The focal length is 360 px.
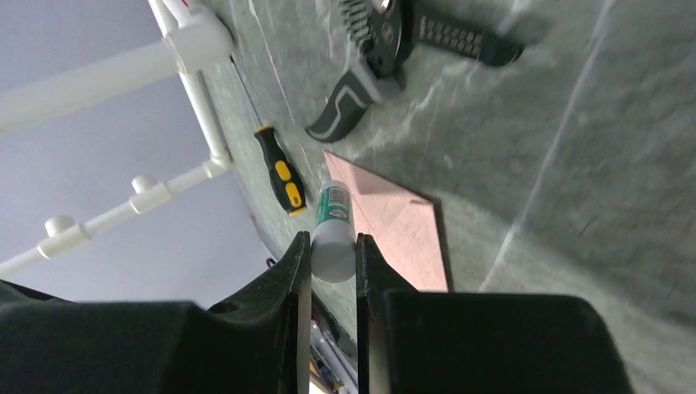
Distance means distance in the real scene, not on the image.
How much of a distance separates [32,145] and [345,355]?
638 millimetres

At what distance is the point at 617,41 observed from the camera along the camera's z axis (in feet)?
0.239

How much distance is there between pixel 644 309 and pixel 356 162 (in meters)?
0.147

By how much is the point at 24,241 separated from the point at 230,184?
371mm

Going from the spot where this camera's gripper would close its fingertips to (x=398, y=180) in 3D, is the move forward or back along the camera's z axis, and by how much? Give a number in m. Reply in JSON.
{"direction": "forward", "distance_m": 0.029}

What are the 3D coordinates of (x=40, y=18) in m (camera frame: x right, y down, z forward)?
(-0.495, -0.279, 0.557)

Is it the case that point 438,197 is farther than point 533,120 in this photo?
Yes

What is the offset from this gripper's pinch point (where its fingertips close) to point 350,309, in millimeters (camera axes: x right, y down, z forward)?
(2, 115, 265)

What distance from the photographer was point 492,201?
0.127 m

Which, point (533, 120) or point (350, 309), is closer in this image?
point (533, 120)

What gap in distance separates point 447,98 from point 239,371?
0.105 m

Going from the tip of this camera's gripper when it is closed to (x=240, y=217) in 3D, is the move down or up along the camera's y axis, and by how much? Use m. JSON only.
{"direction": "down", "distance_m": 0.032}

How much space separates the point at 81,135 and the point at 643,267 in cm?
78.8

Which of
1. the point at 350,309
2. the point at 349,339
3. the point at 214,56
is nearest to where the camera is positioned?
the point at 214,56

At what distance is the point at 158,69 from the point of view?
279 millimetres

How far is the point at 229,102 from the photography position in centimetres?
44.5

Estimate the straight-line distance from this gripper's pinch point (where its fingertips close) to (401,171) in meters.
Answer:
0.047

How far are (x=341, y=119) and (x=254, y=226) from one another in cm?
73.8

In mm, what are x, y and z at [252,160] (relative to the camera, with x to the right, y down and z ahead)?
(-142, -48, 495)

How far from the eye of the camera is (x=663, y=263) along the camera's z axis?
0.086m

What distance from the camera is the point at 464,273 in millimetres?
166

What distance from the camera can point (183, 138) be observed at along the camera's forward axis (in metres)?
0.714

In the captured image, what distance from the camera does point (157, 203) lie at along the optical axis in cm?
63.5

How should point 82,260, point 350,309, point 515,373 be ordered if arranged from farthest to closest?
1. point 82,260
2. point 350,309
3. point 515,373

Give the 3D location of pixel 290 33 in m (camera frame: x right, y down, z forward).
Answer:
(-0.037, -0.093, 0.203)

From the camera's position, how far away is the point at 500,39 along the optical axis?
0.089 meters
